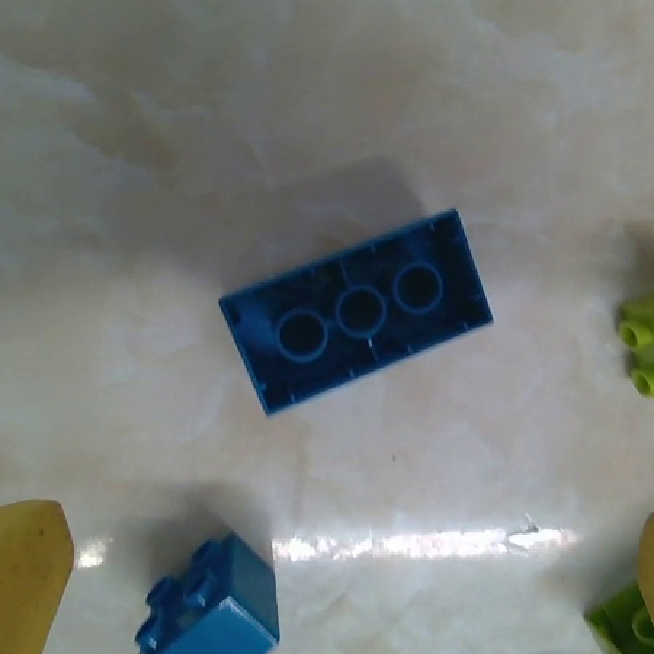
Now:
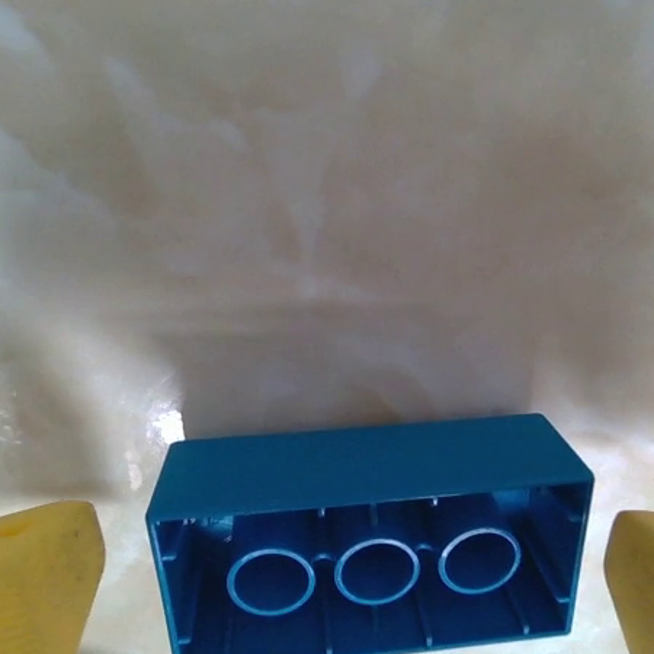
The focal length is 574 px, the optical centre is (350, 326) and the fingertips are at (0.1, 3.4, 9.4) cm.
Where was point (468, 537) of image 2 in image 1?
[404, 272]
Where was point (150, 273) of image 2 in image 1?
[183, 200]
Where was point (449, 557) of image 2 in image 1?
[399, 289]
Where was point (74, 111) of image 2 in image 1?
[119, 123]
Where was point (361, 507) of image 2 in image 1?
[335, 269]
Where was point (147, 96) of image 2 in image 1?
[155, 104]
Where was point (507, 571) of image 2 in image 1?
[438, 291]
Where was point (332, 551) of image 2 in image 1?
[329, 305]
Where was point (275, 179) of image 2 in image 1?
[234, 127]
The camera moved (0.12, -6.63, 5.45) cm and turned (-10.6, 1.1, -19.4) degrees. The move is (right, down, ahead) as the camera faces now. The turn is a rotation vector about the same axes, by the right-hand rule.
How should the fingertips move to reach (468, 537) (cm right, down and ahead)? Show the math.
Same point in image 1: (404, 272)
Lens distortion: small
With the camera's turn undone = (404, 272) rotated by (10.6, -1.1, 19.4) degrees = (428, 184)
Disparity in y = 184 − 537 = -353 px
Pixels from centre = 184 − 326 = -142 px
Depth = (focal length × move down − pixels from centre × move ahead) / disparity = (574 × (-6.63) − (-142) × 5.45) / (-353) = (-3805.62 − (-773.9)) / (-353) = -3031.72 / (-353) = 8.6 cm
Right of the camera = (x − centre x) × depth / focal length = (468 − 350) × 8.6 / 574 = 1.8 cm
Down from the camera = (y − centre y) × depth / focal length = (537 − 326) × 8.6 / 574 = 3.2 cm
Offset = (right, down, depth) − fingertips = (1.8, 3.2, 8.6) − (0.1, 3.4, 9.4) = (1.7, -0.2, -0.8) cm
Between the fingers? yes
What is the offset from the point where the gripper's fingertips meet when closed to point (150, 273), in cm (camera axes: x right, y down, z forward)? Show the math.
Same point in image 1: (183, 200)
Lens distortion: small
With the camera's turn undone = (183, 200) rotated by (10.6, -1.1, 19.4) degrees = (233, 28)
Disparity in y = 28 − 273 = -245 px
Pixels from centre = 28 − 326 = -298 px
Depth = (focal length × move down − pixels from centre × move ahead) / disparity = (574 × (-6.63) − (-298) × 5.45) / (-245) = (-3805.62 − (-1624.1)) / (-245) = -2181.52 / (-245) = 8.9 cm
Right of the camera = (x − centre x) × depth / focal length = (150 − 350) × 8.9 / 574 = -3.1 cm
Down from the camera = (y − centre y) × depth / focal length = (273 − 326) × 8.9 / 574 = -0.8 cm
Offset = (right, down, depth) − fingertips = (-3.1, -0.8, 8.9) − (0.1, 3.4, 9.4) = (-3.2, -4.2, -0.5) cm
Between the fingers? no
